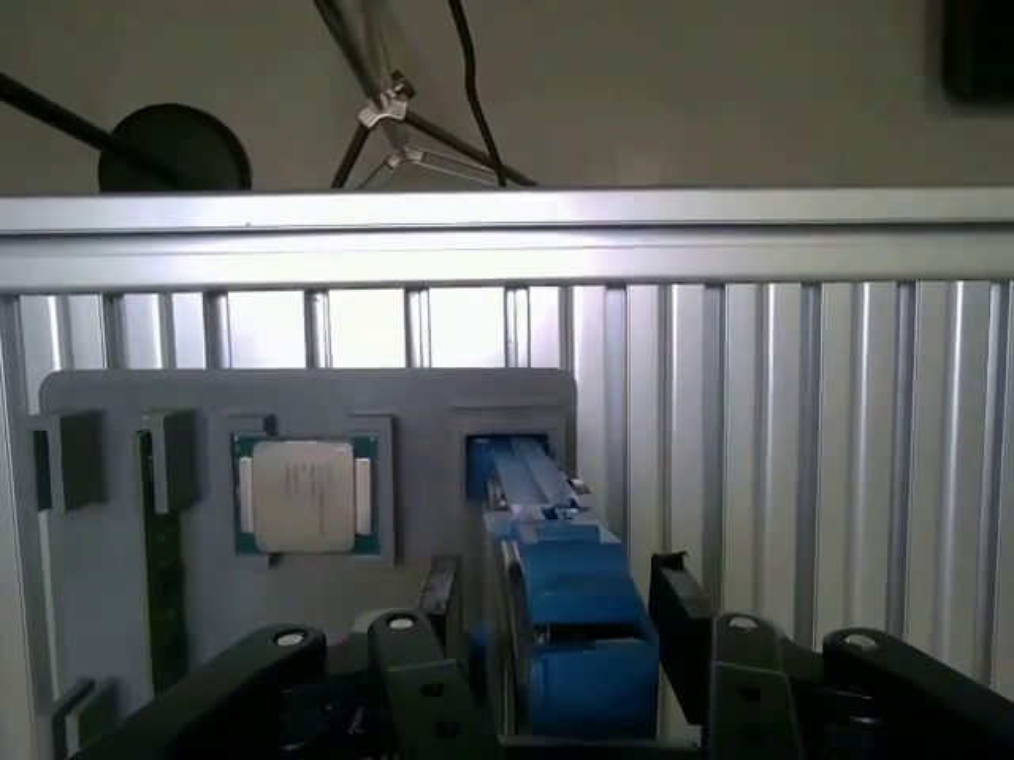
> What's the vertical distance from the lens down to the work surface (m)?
0.249 metres
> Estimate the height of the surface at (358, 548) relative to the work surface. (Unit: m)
0.018 metres
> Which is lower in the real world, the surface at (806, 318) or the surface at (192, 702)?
the surface at (806, 318)
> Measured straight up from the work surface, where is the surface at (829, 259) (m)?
0.000 metres
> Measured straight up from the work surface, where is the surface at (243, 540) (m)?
0.017 metres
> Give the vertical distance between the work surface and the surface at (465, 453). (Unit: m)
0.016 metres
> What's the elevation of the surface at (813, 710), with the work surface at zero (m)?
0.161 metres
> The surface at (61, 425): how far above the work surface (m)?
0.029 metres
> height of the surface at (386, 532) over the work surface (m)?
0.018 metres
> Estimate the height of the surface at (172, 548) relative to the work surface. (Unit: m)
0.016 metres
